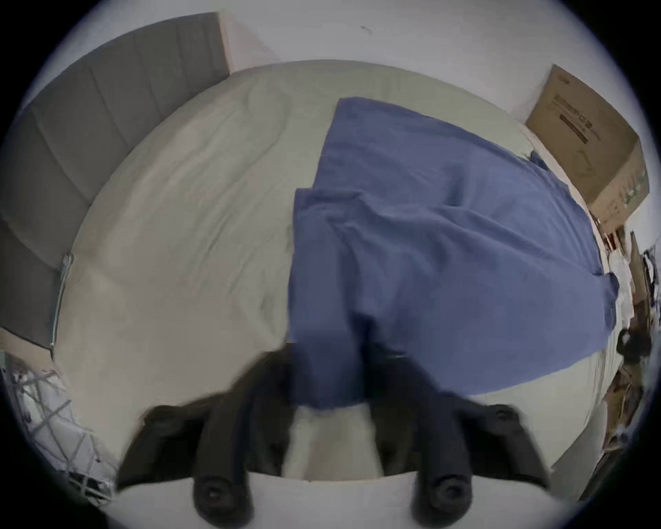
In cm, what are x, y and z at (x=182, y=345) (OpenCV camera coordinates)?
(-10.3, 5.6, 10.3)

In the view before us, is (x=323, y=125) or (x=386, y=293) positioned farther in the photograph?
(x=323, y=125)

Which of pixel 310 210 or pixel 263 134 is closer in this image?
pixel 310 210

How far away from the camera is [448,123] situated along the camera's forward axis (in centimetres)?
23.8

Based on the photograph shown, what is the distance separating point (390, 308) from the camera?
159 mm

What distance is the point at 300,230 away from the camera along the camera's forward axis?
150mm

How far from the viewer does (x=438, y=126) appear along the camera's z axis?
0.746ft

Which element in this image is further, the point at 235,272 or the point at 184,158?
the point at 184,158

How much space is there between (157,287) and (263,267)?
9.8cm

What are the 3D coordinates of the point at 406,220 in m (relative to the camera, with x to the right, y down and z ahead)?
(0.072, -0.042, 0.175)

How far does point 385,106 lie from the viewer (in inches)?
9.80

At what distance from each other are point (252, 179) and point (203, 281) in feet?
0.339

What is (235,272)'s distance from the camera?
0.127m

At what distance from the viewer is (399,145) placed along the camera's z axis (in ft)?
0.638

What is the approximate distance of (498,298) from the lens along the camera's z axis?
0.155 meters

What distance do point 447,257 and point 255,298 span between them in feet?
0.569

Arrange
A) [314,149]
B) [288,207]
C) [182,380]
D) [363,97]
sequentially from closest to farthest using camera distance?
[182,380] < [288,207] < [314,149] < [363,97]

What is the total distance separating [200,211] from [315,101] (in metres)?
0.262

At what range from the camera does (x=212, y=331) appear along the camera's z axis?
0.359 feet

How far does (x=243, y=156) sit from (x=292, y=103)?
0.163 meters

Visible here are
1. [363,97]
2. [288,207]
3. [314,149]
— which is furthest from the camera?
[363,97]

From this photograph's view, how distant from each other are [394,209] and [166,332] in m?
0.222

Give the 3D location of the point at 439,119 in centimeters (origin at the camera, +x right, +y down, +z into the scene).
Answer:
(19.2, -25.6, 24.6)
